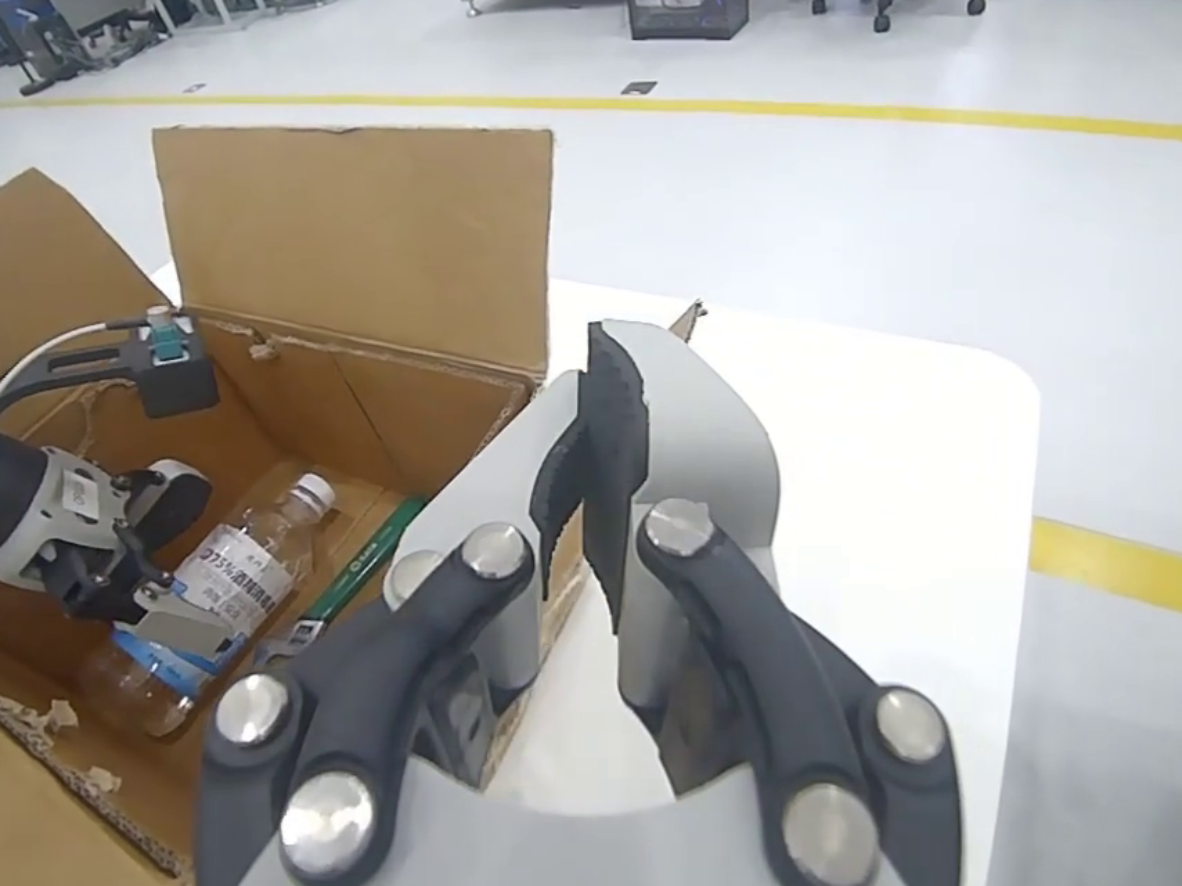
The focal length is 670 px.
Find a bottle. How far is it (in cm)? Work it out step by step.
Position in the image: (248, 566)
Opposite edges: (181, 566), (255, 634)
Size in pixels = √((255 - 181)² + (634 - 566)²) = 100 px
Actual size ≈ 6.1 cm
Distance from the camera = focal length · actual size / size in pixels = 670 · 6.1 / 100 = 40.9 cm
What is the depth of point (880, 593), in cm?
38.7
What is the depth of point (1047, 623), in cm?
92.0
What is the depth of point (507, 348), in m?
0.337
